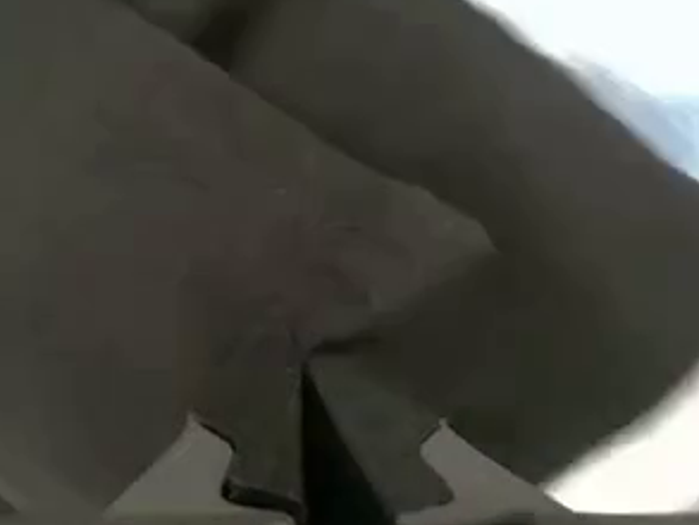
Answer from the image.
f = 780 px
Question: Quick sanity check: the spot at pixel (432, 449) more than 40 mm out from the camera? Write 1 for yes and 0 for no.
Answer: 1

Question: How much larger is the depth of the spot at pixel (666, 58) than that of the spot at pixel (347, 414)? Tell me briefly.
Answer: 230 mm more distance.

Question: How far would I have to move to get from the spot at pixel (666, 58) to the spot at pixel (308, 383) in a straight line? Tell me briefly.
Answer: 269 mm

